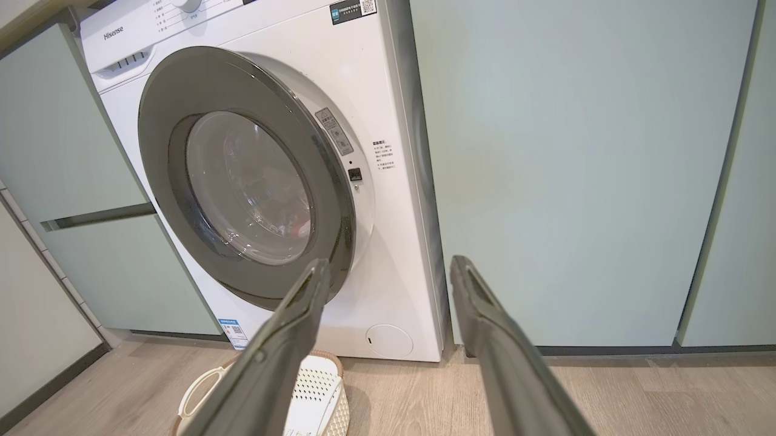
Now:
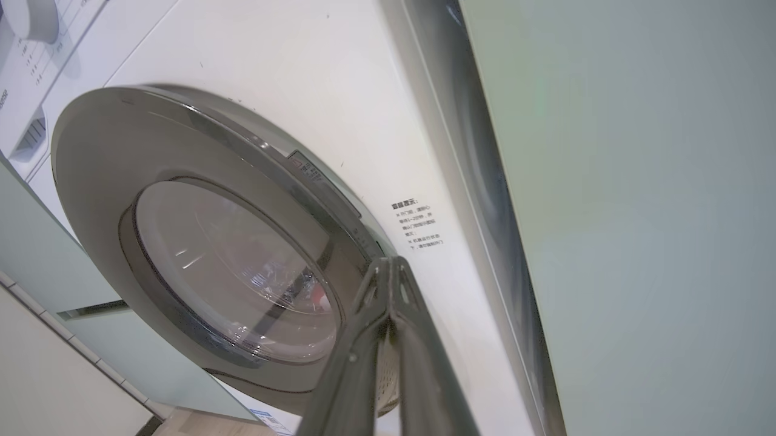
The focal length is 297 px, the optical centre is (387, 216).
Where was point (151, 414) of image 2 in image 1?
[101, 341]
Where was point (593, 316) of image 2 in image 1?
[462, 219]
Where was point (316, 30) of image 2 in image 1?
[355, 51]
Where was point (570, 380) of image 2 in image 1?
[451, 265]
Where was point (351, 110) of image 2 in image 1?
[362, 90]
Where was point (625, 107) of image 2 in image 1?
[476, 111]
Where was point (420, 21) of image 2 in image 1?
[400, 59]
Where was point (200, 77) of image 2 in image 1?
[287, 57]
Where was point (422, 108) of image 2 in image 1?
[395, 96]
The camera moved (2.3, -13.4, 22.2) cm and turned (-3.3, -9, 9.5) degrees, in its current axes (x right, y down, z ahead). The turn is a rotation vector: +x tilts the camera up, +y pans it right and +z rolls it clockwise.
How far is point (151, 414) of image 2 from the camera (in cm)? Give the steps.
In image 1: (101, 341)
Lens distortion: too large to triangulate
Depth ≈ 94.9 cm
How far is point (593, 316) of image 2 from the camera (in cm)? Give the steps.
In image 1: (462, 219)
Lens distortion: small
Without the rotation = (462, 219) rotated by (3.3, 9, -9.5) degrees = (512, 184)
Parallax in y = 184 - 316 = -132 px
Pixels from centre = 184 - 216 = -32 px
Depth = (focal length * move down - pixels from centre * move ahead) / parallax = (297 * (-13.4) - (-32) * 22.2) / (-132) = (-3979.8 - (-710.4)) / (-132) = -3269.4 / (-132) = 24.8 cm
